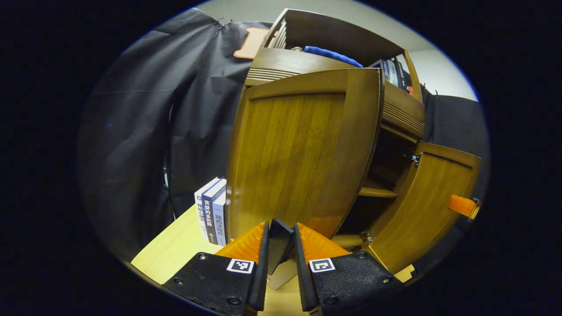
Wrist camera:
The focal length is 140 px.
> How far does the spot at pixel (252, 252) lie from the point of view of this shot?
7.6 centimeters
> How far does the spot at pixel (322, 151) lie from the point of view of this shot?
12.4 centimeters
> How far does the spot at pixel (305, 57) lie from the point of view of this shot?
21.1 centimeters
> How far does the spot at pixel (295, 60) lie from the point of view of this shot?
21.5 centimeters
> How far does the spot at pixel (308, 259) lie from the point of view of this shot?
6.8 centimeters
